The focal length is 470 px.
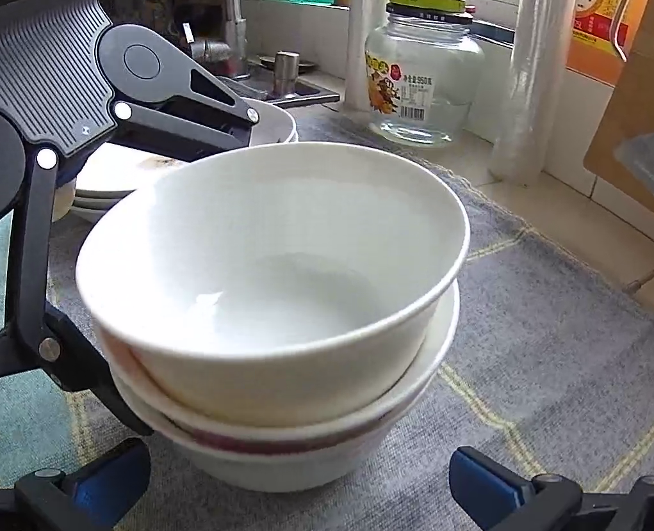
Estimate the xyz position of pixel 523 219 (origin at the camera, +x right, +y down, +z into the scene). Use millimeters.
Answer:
(149, -39, 340)

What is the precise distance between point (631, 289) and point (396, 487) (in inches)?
8.74

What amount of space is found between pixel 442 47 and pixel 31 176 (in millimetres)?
369

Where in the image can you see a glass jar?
[419, 77]

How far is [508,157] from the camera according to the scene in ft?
1.278

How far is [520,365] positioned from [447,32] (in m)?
0.323

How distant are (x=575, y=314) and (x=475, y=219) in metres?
0.101

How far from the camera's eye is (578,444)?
177mm

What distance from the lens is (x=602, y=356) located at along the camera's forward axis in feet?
0.725

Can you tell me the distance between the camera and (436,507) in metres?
0.154

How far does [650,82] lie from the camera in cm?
25.5

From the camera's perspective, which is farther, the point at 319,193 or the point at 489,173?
the point at 489,173

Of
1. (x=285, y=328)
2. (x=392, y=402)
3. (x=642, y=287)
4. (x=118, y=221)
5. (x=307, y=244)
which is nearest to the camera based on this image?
(x=392, y=402)

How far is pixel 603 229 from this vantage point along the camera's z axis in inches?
13.65

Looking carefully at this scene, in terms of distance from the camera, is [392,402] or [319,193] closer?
[392,402]

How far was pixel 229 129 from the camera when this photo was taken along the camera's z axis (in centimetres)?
21.0

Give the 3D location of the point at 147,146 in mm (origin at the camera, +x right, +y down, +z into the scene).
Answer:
(-71, -50, 179)

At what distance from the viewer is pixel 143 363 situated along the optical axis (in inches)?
4.15
